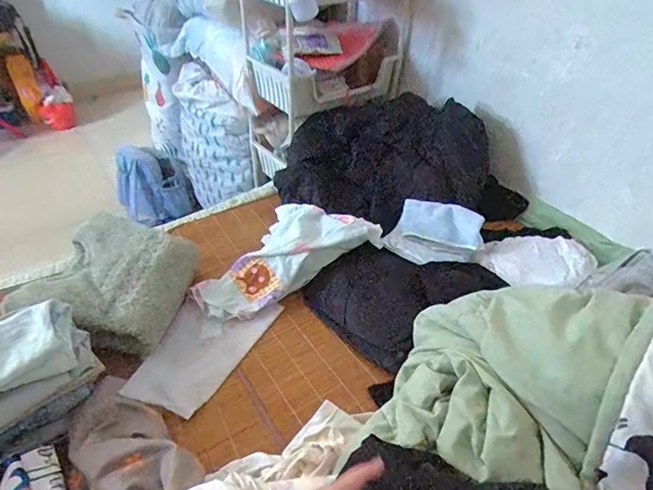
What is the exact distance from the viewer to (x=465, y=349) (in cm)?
63.7

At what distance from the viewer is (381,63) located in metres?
1.302

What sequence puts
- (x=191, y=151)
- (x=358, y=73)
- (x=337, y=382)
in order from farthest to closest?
(x=191, y=151) → (x=358, y=73) → (x=337, y=382)

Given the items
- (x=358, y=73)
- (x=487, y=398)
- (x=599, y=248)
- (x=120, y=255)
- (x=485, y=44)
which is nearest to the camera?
(x=487, y=398)

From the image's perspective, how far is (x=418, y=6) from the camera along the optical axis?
1268 millimetres

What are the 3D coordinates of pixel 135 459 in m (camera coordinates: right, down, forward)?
(-0.257, 0.289, 0.588)

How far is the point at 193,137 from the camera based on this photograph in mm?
1659

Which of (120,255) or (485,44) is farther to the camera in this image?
(485,44)

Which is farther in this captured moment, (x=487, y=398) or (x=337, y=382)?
(x=337, y=382)

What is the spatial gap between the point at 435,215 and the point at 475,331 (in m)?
0.428

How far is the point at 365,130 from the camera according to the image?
122.8 cm

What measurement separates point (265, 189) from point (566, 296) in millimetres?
845

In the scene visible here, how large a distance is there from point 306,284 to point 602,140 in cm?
73.4

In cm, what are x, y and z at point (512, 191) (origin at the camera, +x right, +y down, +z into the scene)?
(48.3, -14.0, 113.4)

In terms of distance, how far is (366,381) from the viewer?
767 millimetres

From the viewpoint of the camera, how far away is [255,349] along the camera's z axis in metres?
0.816

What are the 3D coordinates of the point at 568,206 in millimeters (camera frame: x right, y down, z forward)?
(588, -93, 1059)

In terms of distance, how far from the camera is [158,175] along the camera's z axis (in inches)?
70.31

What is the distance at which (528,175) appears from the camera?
1104 mm

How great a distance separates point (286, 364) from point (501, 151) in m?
0.775

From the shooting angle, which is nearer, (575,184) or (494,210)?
(575,184)

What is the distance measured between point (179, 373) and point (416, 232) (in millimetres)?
571

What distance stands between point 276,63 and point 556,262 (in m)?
0.938
